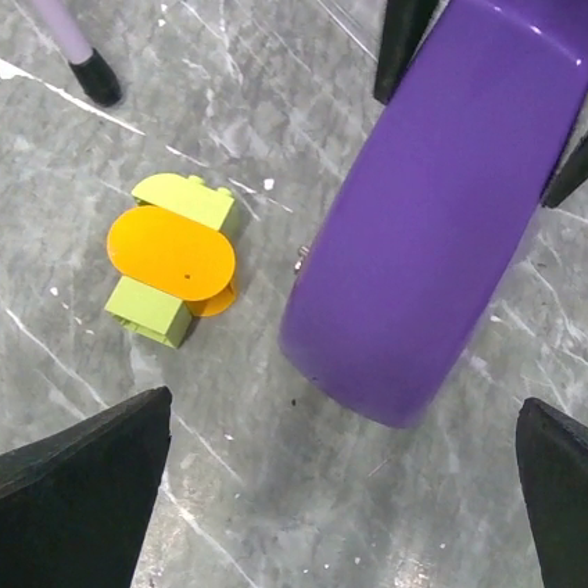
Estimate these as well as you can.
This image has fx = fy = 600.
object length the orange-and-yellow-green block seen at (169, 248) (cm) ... 9
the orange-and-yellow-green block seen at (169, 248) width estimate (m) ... 0.06
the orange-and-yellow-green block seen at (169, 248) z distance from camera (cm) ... 29
